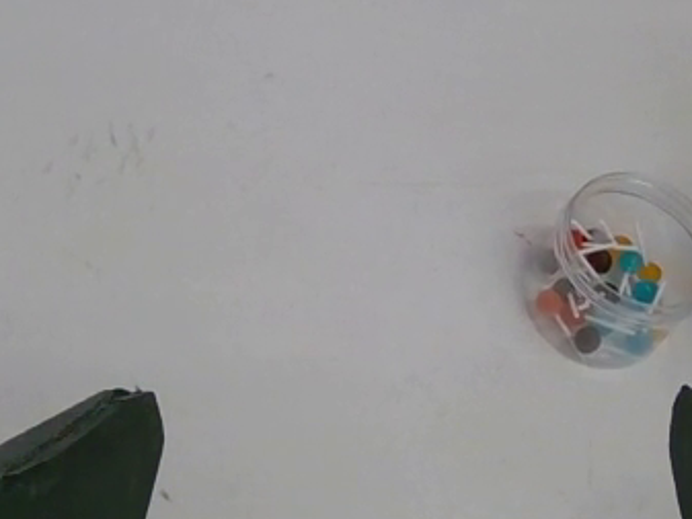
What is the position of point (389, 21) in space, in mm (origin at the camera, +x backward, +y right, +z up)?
(-581, 29, 153)

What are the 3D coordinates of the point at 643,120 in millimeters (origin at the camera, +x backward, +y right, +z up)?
(-561, 191, 89)

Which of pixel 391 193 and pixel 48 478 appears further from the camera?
pixel 391 193

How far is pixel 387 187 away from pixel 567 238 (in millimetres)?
121

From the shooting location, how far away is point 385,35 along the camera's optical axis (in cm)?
57.3

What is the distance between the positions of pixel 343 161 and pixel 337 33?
0.333ft

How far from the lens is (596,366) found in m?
0.46

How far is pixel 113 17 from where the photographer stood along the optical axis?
0.55 m

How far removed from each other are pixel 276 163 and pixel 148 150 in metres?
0.07

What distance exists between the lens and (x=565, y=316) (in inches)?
17.79

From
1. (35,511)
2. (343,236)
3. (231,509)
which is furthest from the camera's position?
(343,236)

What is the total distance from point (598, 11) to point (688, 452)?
53.4 centimetres

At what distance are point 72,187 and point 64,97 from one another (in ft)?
0.21

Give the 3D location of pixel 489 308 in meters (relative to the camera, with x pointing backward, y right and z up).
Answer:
(-0.472, 0.078, -0.027)

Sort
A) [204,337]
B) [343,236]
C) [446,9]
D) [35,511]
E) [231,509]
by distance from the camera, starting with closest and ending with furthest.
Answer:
[35,511] → [231,509] → [204,337] → [343,236] → [446,9]

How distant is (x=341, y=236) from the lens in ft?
1.59

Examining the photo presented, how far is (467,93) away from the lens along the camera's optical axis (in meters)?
0.56

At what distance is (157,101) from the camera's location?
0.52m

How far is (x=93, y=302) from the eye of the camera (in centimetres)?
44.9

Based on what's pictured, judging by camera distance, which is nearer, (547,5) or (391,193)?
(391,193)

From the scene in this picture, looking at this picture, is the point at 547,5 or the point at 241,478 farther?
the point at 547,5

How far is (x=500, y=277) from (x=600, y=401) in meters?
0.09

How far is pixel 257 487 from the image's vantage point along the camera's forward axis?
1.333ft
